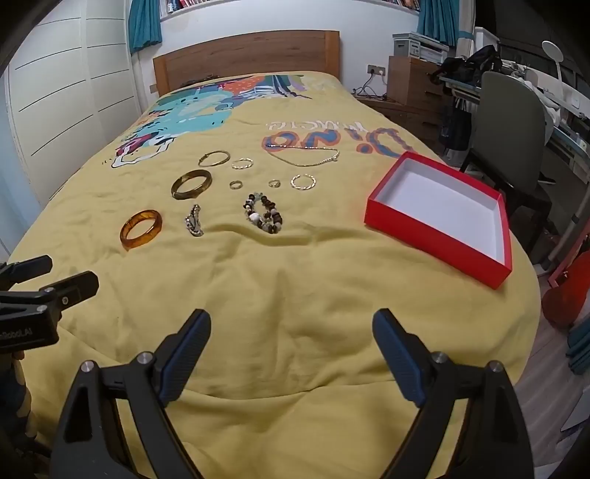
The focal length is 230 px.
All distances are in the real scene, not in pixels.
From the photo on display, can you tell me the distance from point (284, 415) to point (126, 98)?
90.07 inches

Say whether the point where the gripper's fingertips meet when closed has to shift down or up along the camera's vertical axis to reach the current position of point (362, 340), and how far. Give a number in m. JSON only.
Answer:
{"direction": "down", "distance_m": 0.039}

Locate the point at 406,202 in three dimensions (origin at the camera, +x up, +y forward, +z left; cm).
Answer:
(6.8, 30.4, -17.2)

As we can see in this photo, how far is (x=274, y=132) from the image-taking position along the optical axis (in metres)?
0.512

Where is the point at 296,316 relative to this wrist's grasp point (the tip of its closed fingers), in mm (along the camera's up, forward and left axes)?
(-22, 60, -3)

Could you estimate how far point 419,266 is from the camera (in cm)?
22.3

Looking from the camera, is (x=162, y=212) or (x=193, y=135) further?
(x=193, y=135)

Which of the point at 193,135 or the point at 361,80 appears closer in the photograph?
the point at 193,135

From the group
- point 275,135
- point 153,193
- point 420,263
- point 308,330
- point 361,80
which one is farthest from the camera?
point 361,80

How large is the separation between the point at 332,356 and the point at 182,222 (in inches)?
9.96

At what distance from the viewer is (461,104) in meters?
1.153

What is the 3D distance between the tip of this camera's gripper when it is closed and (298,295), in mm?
66

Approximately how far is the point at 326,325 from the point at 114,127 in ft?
6.637

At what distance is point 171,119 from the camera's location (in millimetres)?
808

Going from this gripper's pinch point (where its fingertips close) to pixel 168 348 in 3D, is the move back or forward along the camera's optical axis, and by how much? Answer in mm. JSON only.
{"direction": "back", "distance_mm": 57}

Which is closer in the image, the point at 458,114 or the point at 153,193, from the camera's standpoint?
the point at 153,193

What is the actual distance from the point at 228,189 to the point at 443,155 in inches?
78.59

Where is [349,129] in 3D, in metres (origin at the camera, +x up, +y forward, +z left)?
(0.317, 0.529, -0.153)

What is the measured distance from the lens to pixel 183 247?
25.3 centimetres

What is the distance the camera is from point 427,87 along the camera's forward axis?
1.149m

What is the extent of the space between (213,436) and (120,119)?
212.7cm

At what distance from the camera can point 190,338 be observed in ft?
0.271

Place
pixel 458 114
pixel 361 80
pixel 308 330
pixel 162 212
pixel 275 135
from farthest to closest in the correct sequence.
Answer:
pixel 361 80 → pixel 458 114 → pixel 275 135 → pixel 162 212 → pixel 308 330

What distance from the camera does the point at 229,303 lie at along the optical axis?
0.653 ft

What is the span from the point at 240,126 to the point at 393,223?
0.539m

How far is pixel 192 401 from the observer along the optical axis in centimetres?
15.0

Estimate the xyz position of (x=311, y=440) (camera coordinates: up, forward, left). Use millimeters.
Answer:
(-143, 123, -15)
